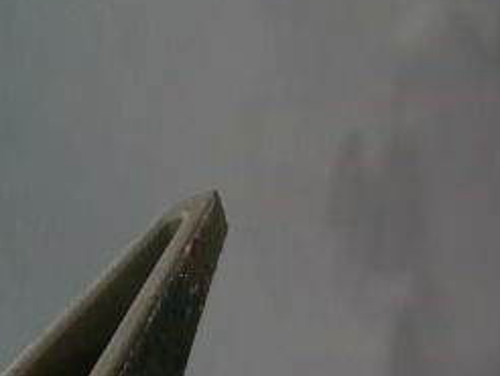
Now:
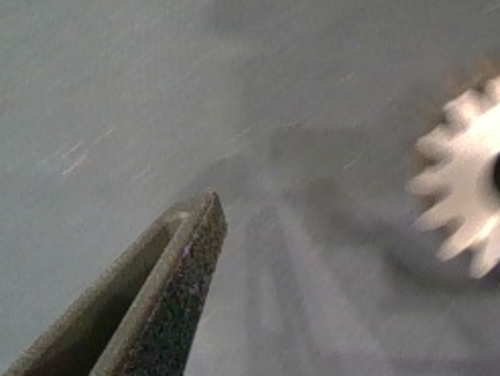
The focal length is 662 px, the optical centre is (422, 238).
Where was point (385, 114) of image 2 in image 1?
out of view
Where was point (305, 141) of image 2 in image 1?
out of view
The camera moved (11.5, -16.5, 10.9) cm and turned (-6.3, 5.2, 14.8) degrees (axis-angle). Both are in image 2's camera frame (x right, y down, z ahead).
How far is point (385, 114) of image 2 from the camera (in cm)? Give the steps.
In image 1: out of view, so can't triangulate
Depth by eye ≈ 14.8 cm
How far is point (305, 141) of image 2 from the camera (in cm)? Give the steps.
In image 1: out of view, so can't triangulate
Depth by eye ≈ 14.8 cm
